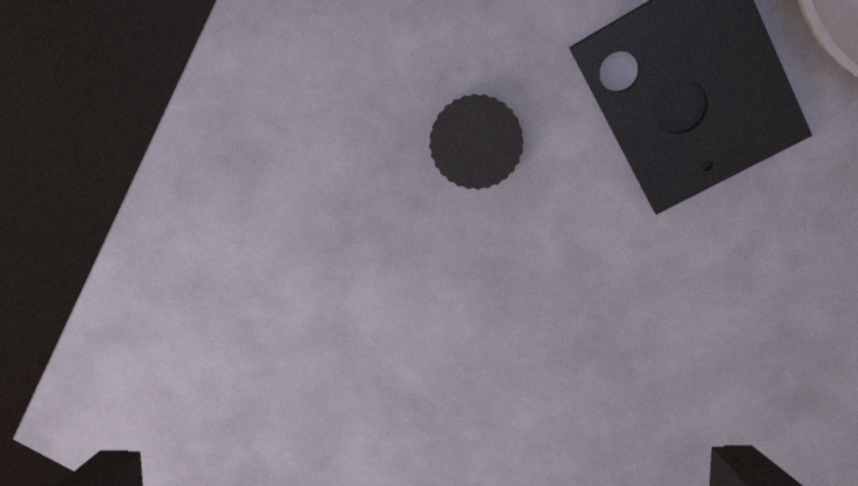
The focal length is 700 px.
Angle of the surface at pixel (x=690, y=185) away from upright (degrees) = 90
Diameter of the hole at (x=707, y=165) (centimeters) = 0.7
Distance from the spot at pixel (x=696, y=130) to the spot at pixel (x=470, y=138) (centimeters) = 14.0
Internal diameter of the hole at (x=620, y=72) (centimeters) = 2.4
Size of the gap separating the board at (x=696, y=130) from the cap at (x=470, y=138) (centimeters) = 4.8
